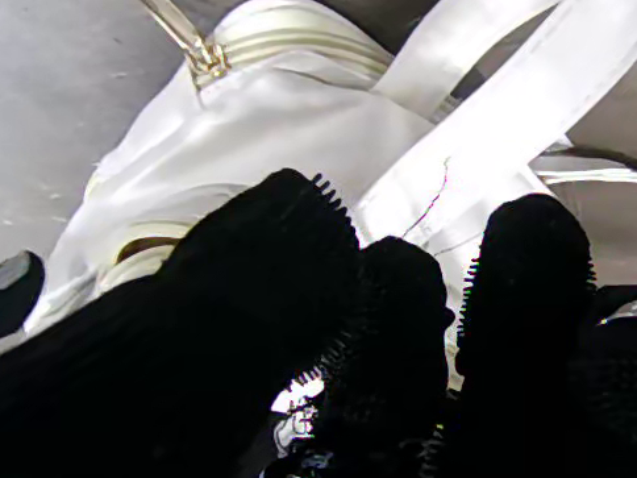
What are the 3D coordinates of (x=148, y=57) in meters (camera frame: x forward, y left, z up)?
(0.284, 0.060, 0.066)

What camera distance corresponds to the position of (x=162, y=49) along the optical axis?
0.275m

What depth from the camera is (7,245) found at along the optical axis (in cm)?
53.9

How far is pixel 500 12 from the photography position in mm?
181

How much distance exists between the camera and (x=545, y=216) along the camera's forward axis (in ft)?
0.343

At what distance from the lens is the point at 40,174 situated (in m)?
0.414

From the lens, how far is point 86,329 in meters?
0.073

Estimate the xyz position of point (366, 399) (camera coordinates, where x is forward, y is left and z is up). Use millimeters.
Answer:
(106, -7, -24)

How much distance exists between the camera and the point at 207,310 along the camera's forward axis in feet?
0.248

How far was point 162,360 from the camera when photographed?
7.2cm

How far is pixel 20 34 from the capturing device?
305mm
